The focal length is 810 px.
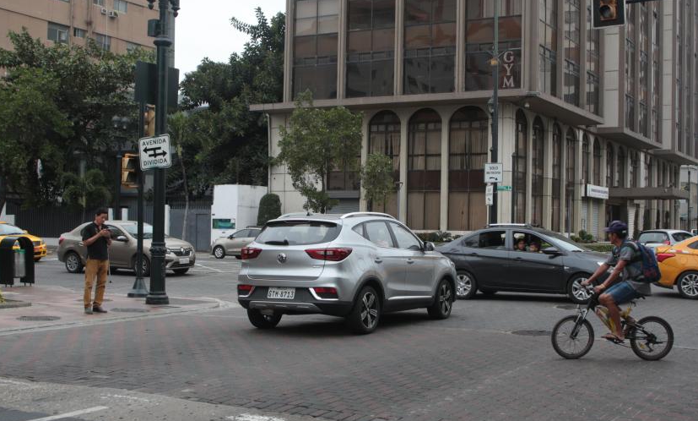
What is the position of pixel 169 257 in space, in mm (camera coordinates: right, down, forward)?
(-5323, 1393, 24610)

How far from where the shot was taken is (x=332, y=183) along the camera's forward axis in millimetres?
43824

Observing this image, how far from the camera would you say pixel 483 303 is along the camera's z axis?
653 inches

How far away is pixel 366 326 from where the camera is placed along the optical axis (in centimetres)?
1165

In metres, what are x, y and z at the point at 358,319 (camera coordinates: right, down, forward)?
(0.13, 1.53, 11.41)

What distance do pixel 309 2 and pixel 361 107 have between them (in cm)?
675

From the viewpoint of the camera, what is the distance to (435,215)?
41.3 meters

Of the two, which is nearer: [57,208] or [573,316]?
[573,316]

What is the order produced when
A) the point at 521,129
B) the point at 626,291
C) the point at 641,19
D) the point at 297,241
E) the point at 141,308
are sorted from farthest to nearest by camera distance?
the point at 641,19, the point at 521,129, the point at 141,308, the point at 297,241, the point at 626,291

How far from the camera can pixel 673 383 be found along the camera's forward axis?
26.5 ft

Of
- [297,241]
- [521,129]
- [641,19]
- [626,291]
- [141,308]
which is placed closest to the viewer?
[626,291]

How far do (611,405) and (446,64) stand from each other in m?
34.4

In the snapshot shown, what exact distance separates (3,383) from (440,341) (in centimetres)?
541

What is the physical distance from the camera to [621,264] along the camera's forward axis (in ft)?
29.9

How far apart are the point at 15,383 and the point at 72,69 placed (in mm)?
39374

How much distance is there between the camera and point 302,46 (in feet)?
146

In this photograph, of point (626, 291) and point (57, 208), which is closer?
point (626, 291)

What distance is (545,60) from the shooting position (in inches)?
1582

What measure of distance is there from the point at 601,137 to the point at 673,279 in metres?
33.5

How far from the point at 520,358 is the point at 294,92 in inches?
1437

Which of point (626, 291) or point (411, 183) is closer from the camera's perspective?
point (626, 291)

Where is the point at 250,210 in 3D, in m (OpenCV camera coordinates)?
(-5.19, 0.02, 43.46)

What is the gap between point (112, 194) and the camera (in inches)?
1808
